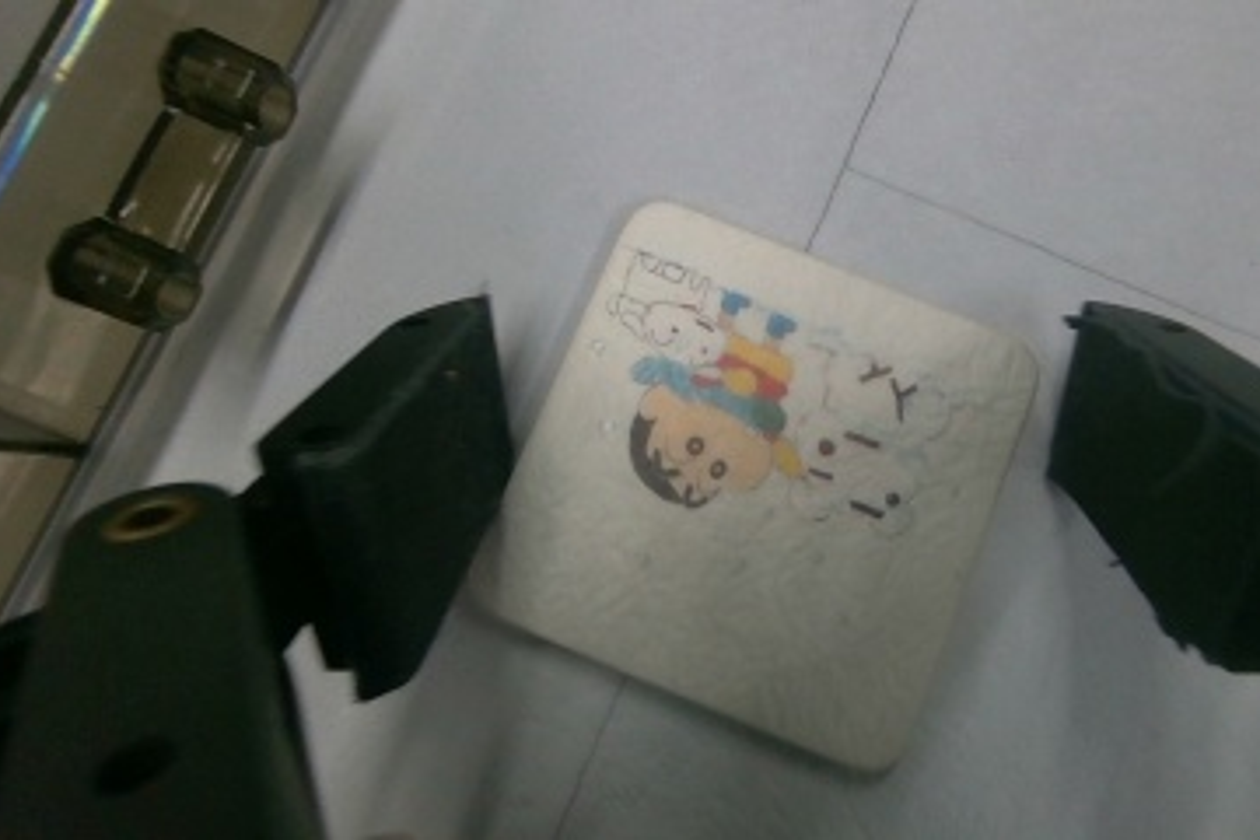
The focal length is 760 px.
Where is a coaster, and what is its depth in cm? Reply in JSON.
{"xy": [740, 533], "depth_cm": 9.4}
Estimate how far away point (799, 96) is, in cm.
10.7
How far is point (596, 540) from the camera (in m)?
0.09
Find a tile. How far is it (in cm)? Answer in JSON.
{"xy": [1191, 141], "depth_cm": 10.7}
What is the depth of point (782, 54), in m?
0.11
